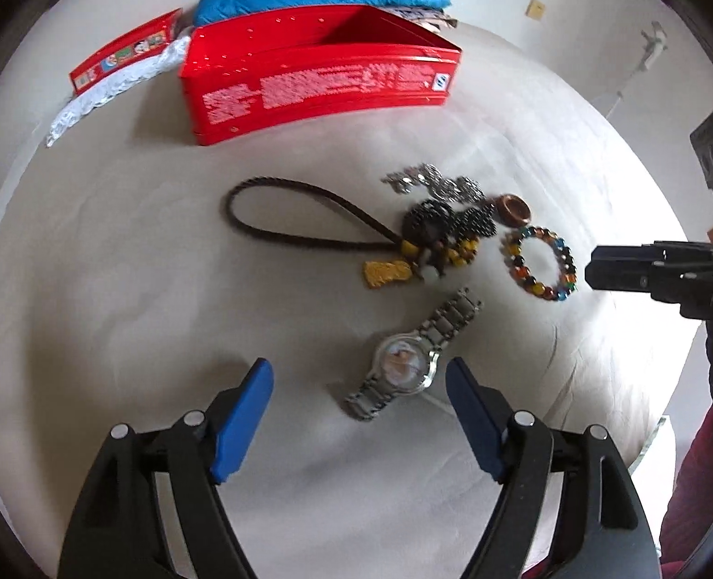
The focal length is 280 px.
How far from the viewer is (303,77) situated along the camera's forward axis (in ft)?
0.56

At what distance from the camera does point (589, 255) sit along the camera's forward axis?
7.23 inches

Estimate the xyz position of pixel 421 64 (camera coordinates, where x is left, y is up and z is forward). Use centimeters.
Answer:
(-5.7, 20.0, 18.7)

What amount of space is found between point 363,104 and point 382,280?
0.567ft

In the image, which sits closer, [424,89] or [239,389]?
[239,389]

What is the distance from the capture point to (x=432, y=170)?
0.629 ft

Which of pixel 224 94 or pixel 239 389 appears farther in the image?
pixel 224 94

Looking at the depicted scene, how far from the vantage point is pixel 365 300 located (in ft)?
0.49

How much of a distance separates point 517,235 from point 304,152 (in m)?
0.17

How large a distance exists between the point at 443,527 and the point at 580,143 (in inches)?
18.55

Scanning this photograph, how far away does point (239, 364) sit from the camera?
130 millimetres

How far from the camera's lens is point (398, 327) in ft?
0.48

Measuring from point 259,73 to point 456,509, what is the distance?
0.30 meters

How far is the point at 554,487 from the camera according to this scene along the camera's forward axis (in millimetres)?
111

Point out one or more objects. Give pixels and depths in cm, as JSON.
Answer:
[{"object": "yellow charm", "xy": [387, 273], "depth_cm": 15.3}, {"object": "open red tin", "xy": [322, 77], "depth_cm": 17.5}, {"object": "silver watch", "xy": [406, 360], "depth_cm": 13.5}]

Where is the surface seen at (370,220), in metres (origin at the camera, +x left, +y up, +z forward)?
(-0.008, 0.041, 0.166)

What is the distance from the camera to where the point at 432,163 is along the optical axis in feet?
0.65

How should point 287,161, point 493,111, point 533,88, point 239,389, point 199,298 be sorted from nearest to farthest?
point 239,389 < point 199,298 < point 287,161 < point 493,111 < point 533,88
